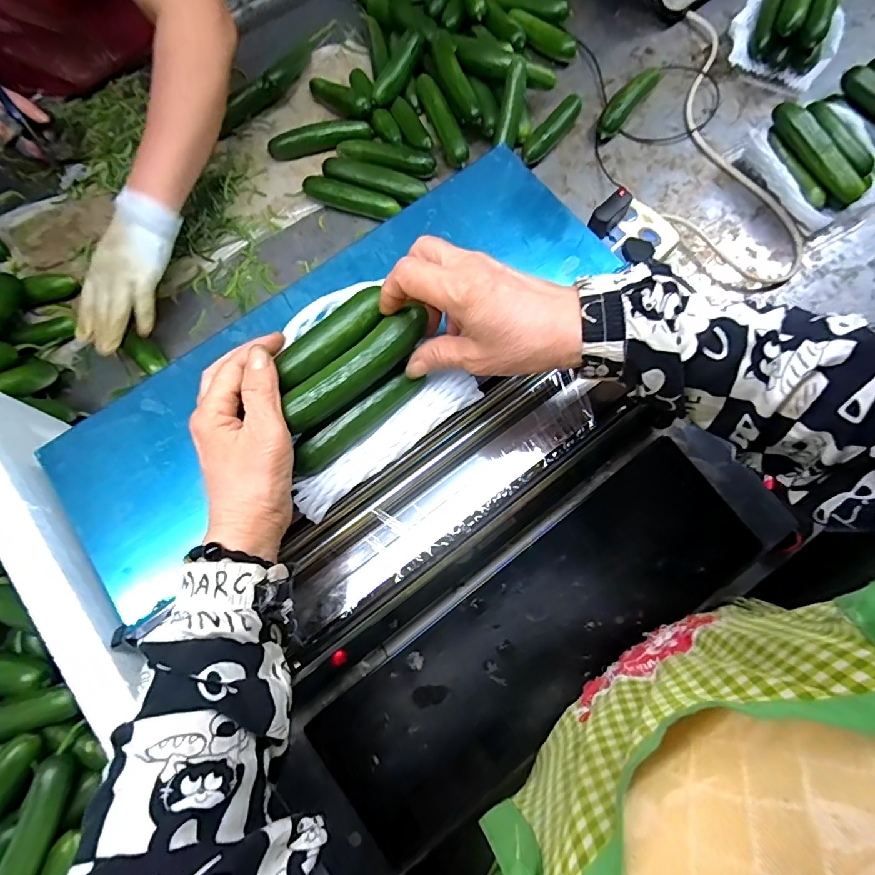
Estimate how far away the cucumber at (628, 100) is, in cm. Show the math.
Endpoints: (655, 67), (597, 138)
Actual size ≈ 12.7 cm
Size in the image = sqrt((655 - 597)^2 + (138 - 67)^2) = 92 px
Focal length ≈ 460 px
Depth = focal length * actual size / size in the image = 460 * 12.7 / 92 = 63.5 cm
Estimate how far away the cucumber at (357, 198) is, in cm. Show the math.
Endpoints: (302, 185), (398, 213)
Actual size ≈ 13.2 cm
Size in the image = sqrt((398 - 302)^2 + (213 - 185)^2) = 100 px
Depth = focal length * actual size / size in the image = 460 * 13.2 / 100 = 60.7 cm
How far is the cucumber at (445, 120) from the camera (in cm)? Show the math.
Endpoints: (422, 73), (464, 166)
Actual size ≈ 14.0 cm
Size in the image = sqrt((464 - 422)^2 + (166 - 73)^2) = 102 px
Depth = focal length * actual size / size in the image = 460 * 14.0 / 102 = 63.1 cm
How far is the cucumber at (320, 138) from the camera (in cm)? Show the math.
Endpoints: (268, 151), (370, 125)
Actual size ≈ 14.6 cm
Size in the image = sqrt((370 - 268)^2 + (151 - 125)^2) = 105 px
Depth = focal length * actual size / size in the image = 460 * 14.6 / 105 = 64.0 cm
